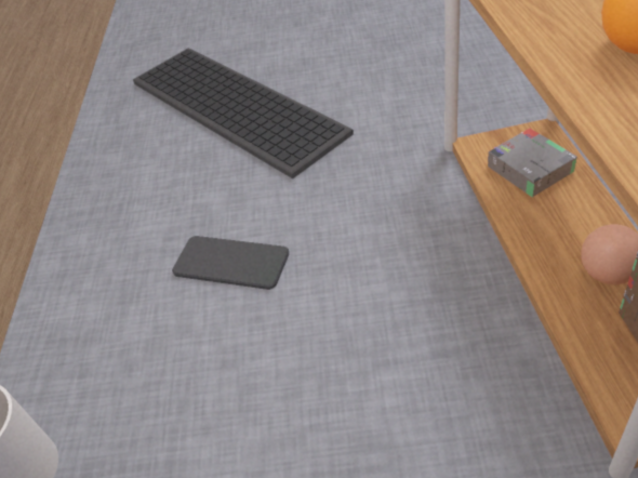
* **the ball near (610,253) distance from viewpoint:** 70 cm
* **nearer to lens (the box near (531,161) / the keyboard near (244,111)):** the box
* **the spot at pixel (340,208) observed depth:** 91 cm
